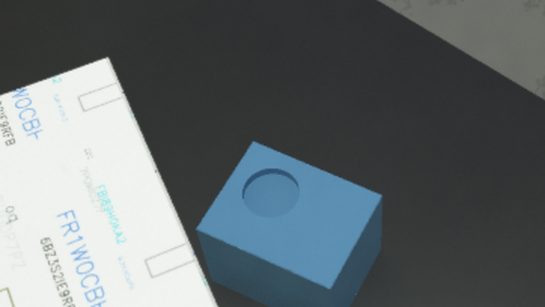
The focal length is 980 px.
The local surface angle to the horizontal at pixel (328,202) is 0°.
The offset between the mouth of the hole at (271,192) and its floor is 0.5 centimeters.
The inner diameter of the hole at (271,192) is 2.7 centimeters.
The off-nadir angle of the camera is 33°.
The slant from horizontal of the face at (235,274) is 90°.
